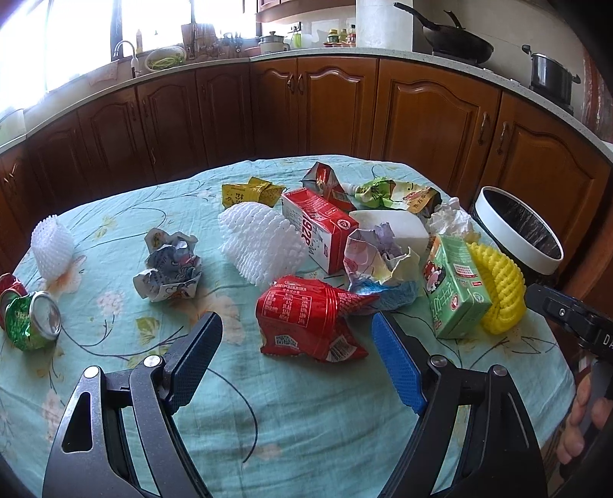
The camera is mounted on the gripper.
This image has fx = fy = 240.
<question>Is the distance from the camera to the surface at (350, 444) greater than the distance to the surface at (184, 282)? Return JSON.</question>
<answer>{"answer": false}</answer>
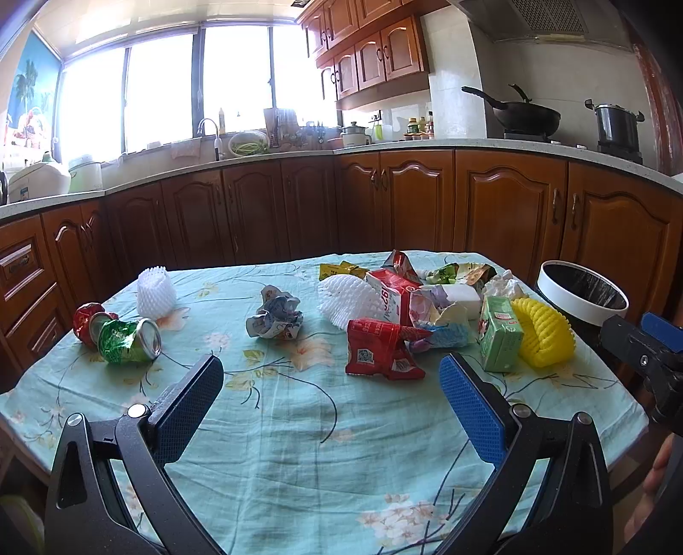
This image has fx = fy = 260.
<question>Is the distance from the camera to the surface at (394, 264) greater than the distance to the surface at (208, 84)? Return JSON.</question>
<answer>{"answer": false}</answer>
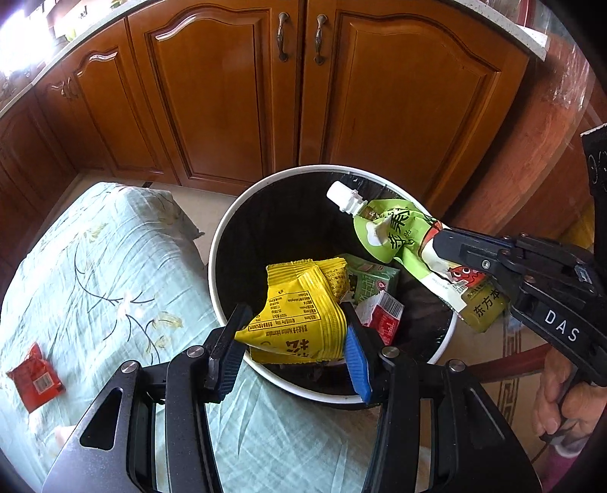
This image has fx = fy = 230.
<question>Is the distance from the camera to the surface at (342, 117) greater than the distance to the surface at (373, 292)? Return JSON.</question>
<answer>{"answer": true}</answer>
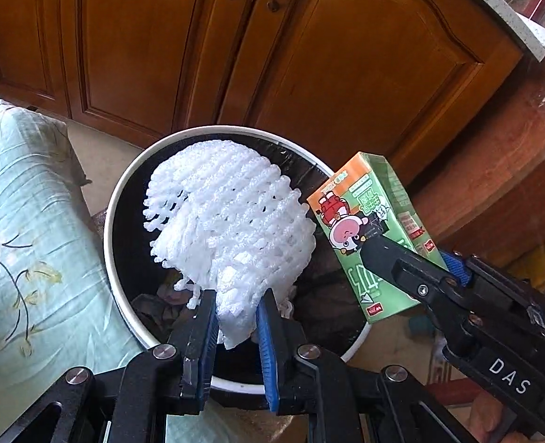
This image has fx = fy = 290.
<question>Is the distance from the camera to the surface at (291, 28) greater than the distance to the surface at (335, 98)? Return JSON.</question>
<answer>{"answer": false}</answer>
